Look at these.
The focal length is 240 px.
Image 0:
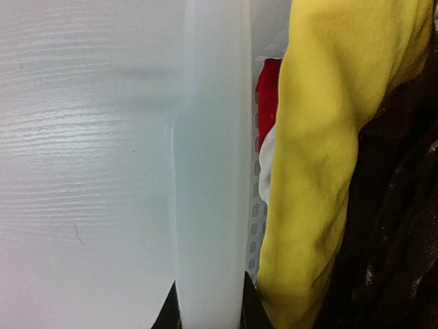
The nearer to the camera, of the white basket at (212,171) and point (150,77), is the white basket at (212,171).
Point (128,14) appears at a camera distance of 12.0 centimetres.
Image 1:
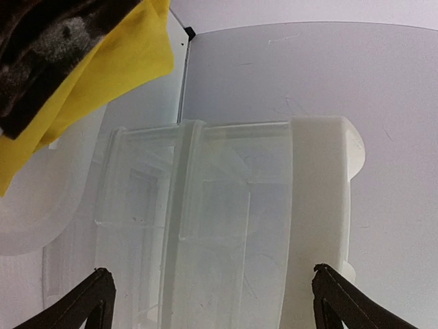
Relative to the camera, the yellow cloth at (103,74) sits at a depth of 8.9 centimetres.
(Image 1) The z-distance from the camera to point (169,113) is 38.1 centimetres.
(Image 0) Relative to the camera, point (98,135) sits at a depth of 13.3 centimetres.
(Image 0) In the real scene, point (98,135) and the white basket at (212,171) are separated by 10.5 centimetres, point to point.
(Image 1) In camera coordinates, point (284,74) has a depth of 40.4 centimetres.
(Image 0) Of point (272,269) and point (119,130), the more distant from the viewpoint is point (119,130).
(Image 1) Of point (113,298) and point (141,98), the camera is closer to point (113,298).
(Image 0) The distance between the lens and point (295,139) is 6.6 centimetres.
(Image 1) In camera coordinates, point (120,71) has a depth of 9.4 centimetres.
